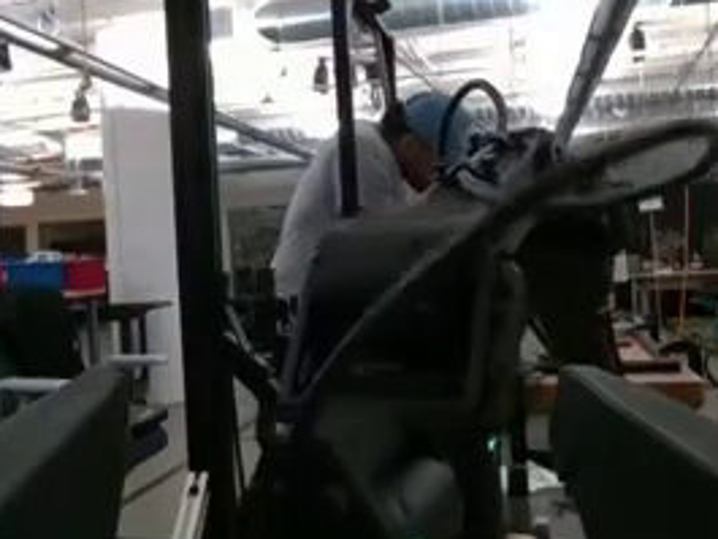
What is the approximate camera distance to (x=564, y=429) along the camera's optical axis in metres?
0.108

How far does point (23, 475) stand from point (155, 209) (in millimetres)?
5951

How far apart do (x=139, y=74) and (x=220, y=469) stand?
5133mm

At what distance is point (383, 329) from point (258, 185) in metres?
5.466

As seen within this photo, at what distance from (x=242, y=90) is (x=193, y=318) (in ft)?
16.108

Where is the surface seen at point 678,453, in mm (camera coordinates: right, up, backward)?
(29, -17, -84)

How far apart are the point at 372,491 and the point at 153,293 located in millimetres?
5749

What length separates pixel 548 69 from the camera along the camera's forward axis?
5.764 meters

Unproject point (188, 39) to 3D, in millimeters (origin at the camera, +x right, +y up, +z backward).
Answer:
(-155, 208, -782)

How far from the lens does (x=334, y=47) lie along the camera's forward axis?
84.65 inches

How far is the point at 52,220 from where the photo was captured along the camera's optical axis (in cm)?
571.9

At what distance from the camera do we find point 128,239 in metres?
5.804

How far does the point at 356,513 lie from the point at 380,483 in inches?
0.47

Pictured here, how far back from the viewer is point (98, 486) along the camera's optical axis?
0.290ft

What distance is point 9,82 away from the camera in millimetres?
5576

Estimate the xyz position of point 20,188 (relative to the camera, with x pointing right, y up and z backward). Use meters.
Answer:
(-2.295, 0.551, -5.753)

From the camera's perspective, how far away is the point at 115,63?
5.443 m

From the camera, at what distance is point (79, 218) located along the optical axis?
5758 millimetres
